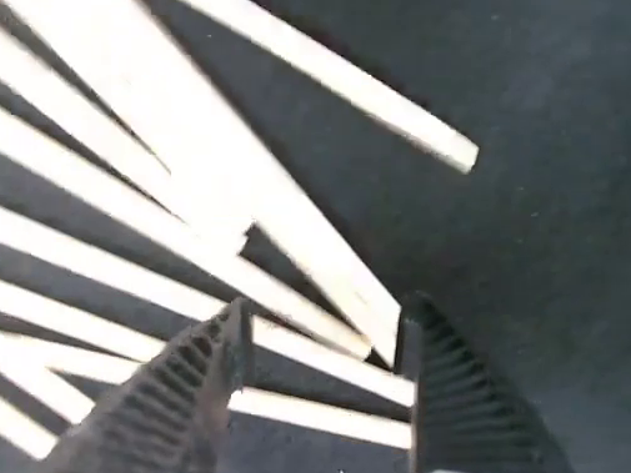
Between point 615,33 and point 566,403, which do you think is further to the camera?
point 566,403

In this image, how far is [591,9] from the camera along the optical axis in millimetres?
119

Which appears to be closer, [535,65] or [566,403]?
[535,65]

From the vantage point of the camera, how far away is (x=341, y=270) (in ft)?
0.453

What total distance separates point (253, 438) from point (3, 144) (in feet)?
0.324

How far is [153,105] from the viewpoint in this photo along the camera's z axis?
122 mm

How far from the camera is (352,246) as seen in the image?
0.136 metres

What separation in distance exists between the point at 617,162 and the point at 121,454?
0.389 ft

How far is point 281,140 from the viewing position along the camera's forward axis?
125mm

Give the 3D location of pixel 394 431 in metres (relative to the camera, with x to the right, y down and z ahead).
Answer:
(0.022, 0.054, 0.157)

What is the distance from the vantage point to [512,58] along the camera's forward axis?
0.121m

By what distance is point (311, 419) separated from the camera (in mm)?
155

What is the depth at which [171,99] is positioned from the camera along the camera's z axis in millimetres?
122

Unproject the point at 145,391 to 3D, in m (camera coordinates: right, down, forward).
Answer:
(-0.031, 0.028, 0.102)

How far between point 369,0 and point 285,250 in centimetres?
5.7

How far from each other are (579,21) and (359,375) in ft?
0.315

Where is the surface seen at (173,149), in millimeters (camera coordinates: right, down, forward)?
(-32, -20, 125)

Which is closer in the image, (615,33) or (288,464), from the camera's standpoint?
(615,33)

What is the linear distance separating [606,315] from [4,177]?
148mm

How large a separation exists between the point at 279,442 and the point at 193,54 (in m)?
0.105

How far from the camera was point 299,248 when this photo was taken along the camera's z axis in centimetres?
13.6
